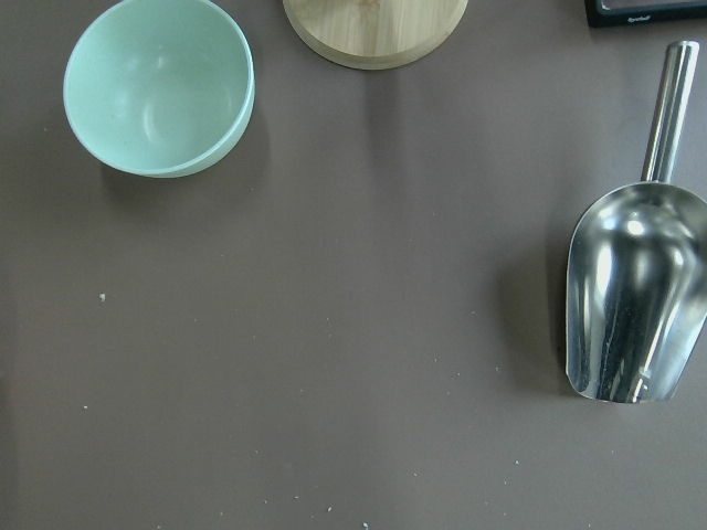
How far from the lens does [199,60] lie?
0.389 meters

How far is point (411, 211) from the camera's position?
383mm

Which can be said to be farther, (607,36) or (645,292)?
(607,36)

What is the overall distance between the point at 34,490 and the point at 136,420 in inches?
3.57

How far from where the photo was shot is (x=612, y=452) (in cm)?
34.8

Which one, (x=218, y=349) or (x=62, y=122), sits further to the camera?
(x=62, y=122)

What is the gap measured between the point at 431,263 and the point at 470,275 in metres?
0.029

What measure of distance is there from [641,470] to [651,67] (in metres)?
0.293

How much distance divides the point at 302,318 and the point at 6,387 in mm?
232

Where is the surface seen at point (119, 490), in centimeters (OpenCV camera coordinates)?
(-17.0, 16.5, 36.9)

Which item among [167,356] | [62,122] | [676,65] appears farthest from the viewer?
[62,122]

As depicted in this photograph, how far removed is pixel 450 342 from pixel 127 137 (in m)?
0.283

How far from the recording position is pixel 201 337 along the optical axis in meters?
0.381

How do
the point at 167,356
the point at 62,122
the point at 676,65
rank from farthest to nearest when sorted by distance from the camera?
the point at 62,122 → the point at 167,356 → the point at 676,65

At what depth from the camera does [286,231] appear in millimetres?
388

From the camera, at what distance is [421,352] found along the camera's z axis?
0.368 m

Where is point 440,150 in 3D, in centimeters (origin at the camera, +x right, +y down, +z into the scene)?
(6.5, -8.6, 38.8)

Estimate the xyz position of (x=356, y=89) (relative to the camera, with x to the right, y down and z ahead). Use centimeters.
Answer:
(0.1, -13.6, 40.0)

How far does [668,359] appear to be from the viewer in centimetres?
33.5

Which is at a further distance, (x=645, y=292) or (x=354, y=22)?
(x=354, y=22)

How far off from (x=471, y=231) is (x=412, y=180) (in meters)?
0.058

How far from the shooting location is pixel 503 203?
37.9 centimetres

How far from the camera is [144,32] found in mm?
376
